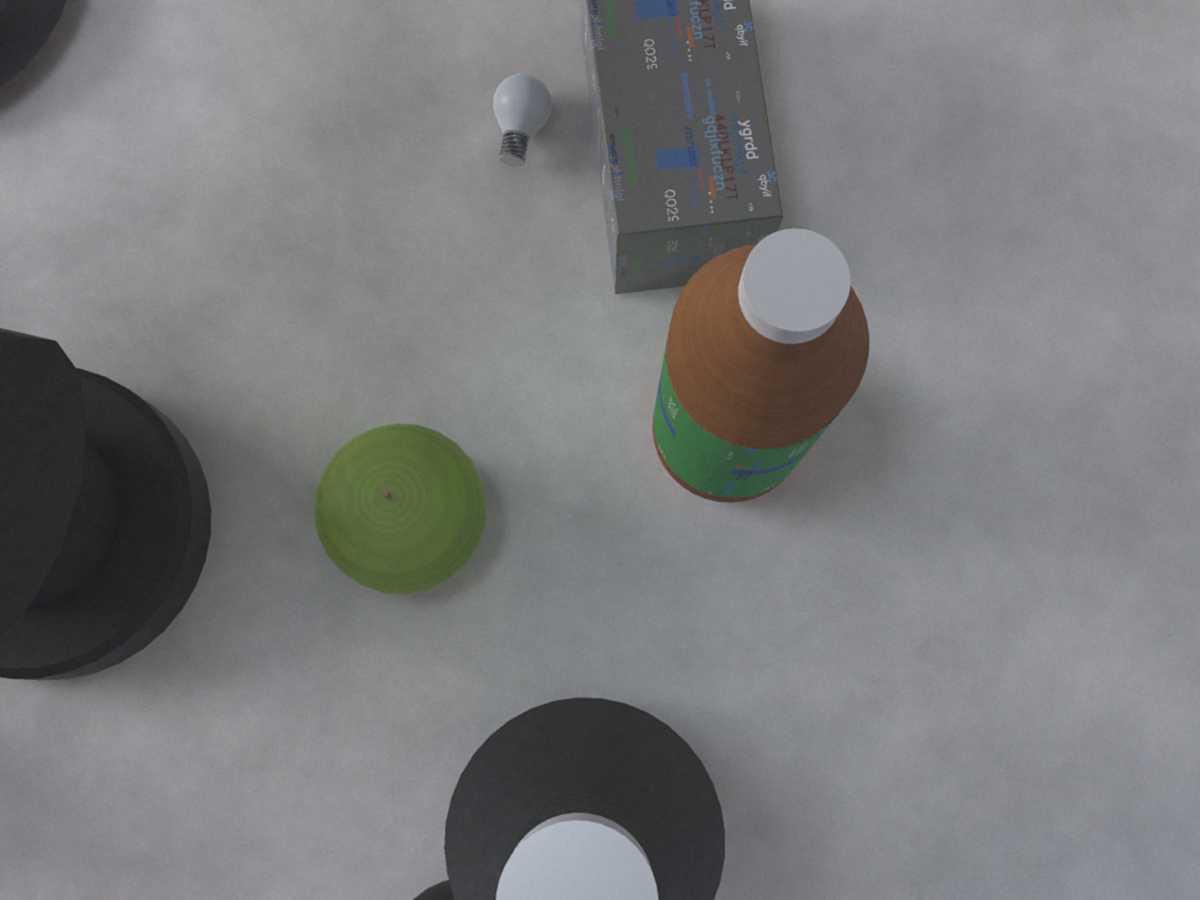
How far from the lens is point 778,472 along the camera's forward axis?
1.647 feet

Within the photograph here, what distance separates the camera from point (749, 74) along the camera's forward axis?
0.517 meters

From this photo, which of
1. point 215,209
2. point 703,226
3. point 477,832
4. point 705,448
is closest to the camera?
point 477,832

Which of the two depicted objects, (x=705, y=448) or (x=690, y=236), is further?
(x=690, y=236)

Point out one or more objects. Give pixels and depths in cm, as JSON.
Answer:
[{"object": "bottle", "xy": [757, 364], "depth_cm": 39.6}, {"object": "box", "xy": [678, 135], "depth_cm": 51.3}]

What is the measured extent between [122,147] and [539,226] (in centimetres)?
19.1

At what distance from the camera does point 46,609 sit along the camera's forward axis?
0.518 metres

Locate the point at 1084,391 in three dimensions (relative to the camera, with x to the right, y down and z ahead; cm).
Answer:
(21.0, -2.5, 57.0)

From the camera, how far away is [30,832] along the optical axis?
1.758 feet

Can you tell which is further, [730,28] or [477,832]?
[730,28]

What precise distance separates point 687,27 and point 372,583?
251 millimetres

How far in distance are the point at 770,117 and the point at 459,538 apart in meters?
0.241

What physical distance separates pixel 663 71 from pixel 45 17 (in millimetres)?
283

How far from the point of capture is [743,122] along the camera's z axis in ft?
1.685

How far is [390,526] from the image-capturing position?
497 millimetres

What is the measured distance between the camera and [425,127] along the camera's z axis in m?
0.593

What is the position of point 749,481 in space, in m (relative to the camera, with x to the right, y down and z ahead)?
(0.058, 0.012, 0.507)

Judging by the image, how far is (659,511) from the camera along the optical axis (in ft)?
1.838
